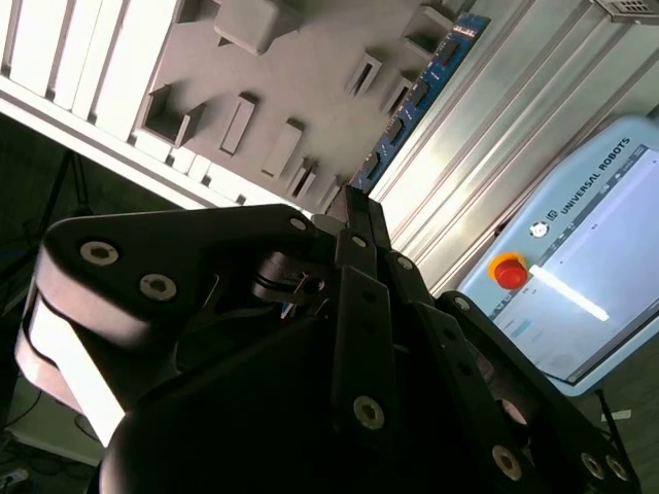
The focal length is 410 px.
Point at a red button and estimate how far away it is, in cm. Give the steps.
Pixel: (511, 275)
Opposite edges: (504, 261), (517, 288)
Apparent size = √((517 − 504)² + (288 − 261)²) = 30 px
Real size ≈ 2.9 cm
Depth = focal length × real size ÷ apparent size = 410 × 2.9 ÷ 30 = 39.6 cm
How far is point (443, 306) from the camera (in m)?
0.12
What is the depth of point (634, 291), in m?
0.43
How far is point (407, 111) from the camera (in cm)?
16.7
